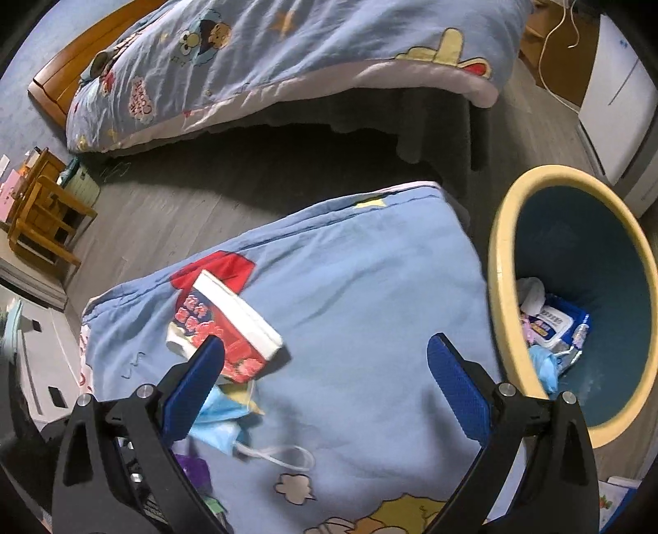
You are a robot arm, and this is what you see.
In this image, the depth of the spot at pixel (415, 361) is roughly 15.6 centimetres.
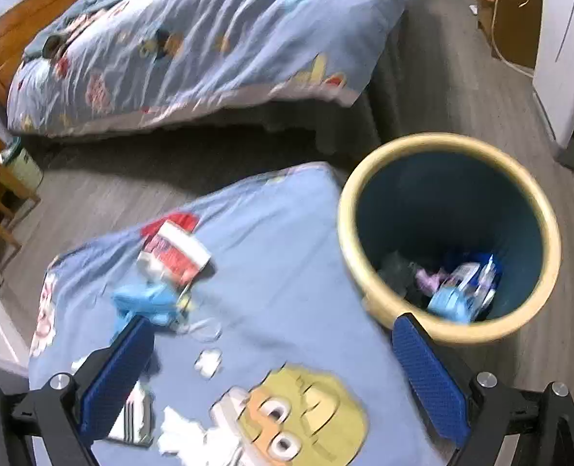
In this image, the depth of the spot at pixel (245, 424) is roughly 24.0 centimetres.
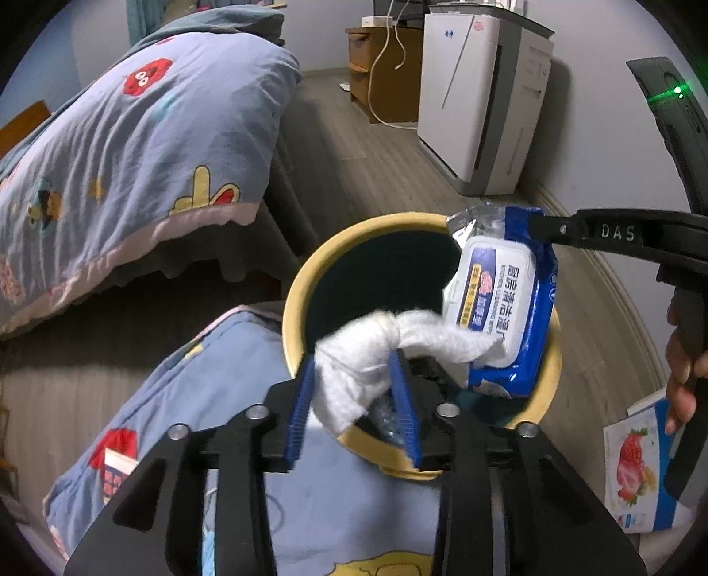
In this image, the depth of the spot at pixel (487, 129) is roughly 56.9 centimetres.
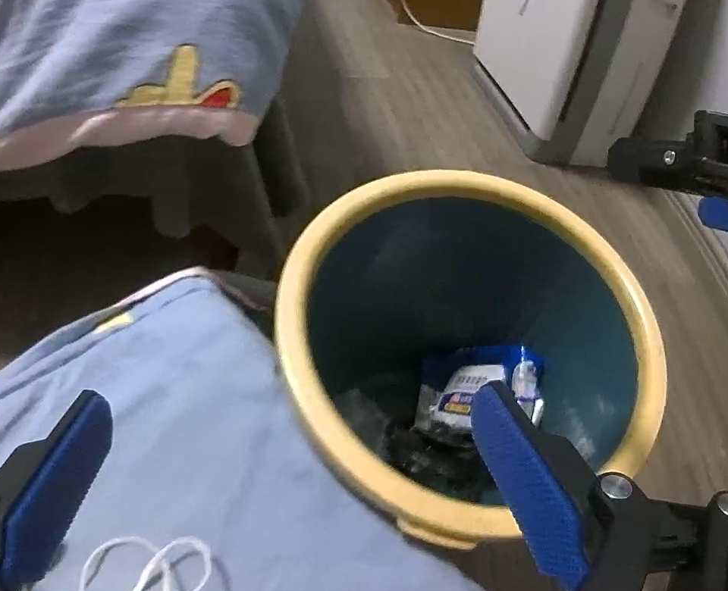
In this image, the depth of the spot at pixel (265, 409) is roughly 24.6 centimetres.
